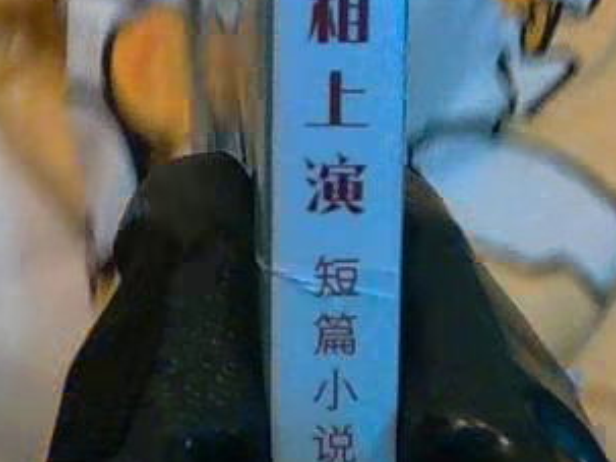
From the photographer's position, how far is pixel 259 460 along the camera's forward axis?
0.201 ft

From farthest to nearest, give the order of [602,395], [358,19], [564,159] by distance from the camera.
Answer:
[564,159] → [602,395] → [358,19]

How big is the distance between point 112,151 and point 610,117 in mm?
277

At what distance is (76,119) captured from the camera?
34.7 centimetres

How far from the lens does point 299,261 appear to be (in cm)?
6.3

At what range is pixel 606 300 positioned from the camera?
1.218ft

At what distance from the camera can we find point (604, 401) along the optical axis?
1.160 ft

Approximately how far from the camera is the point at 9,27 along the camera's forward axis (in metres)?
0.39

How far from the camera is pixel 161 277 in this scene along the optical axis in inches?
2.82

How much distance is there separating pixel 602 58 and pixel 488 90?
0.385 ft

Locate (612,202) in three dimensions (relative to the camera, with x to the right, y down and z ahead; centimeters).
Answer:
(14.1, -1.4, 40.5)

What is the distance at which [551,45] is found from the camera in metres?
0.50

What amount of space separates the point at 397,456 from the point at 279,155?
24 mm

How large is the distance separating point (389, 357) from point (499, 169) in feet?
1.16

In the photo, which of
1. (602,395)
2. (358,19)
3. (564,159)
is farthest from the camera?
(564,159)

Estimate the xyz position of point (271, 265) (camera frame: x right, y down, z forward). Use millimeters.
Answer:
(-3, 3, 63)

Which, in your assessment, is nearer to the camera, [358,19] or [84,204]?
[358,19]

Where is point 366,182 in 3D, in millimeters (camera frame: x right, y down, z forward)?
(4, -4, 64)

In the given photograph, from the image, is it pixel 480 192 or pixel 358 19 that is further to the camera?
pixel 480 192

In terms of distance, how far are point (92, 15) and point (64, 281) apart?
121 millimetres

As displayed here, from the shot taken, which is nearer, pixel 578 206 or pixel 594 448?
pixel 594 448

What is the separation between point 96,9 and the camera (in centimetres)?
36.4

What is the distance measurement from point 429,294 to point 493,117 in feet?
1.20
